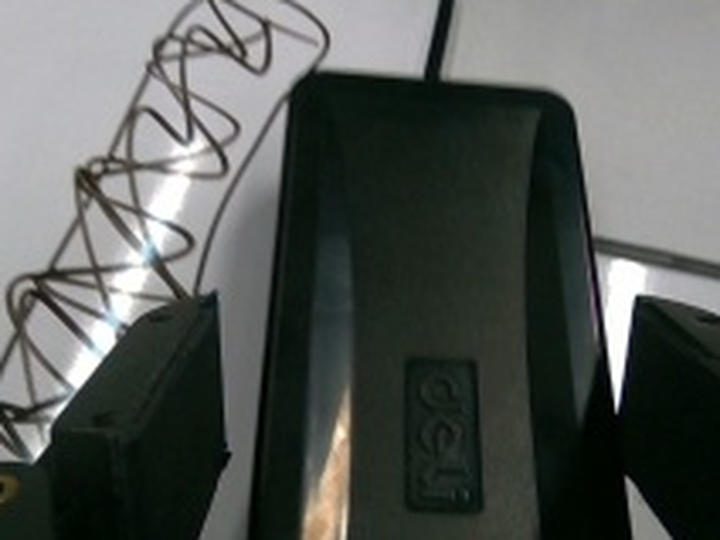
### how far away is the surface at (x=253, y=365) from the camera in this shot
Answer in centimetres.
13.1 centimeters.

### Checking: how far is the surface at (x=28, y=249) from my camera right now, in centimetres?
14.1 centimeters.

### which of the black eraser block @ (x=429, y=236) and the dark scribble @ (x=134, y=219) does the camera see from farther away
The dark scribble.

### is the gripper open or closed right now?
open, fingers spread apart

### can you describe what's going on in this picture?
a black, rounded block with a raised logo sits on a shiny pale surface, between two dark gripper fingers. there's a tangle of thin dark looping lines on the left, plus a couple of straighter dark lines near the top and right. bright streaks of light reflect off the surface.

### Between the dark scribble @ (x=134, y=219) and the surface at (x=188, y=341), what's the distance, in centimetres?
7.3 centimeters.

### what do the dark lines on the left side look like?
they're thin, loopy zigzags that cross over each other like a scribble.

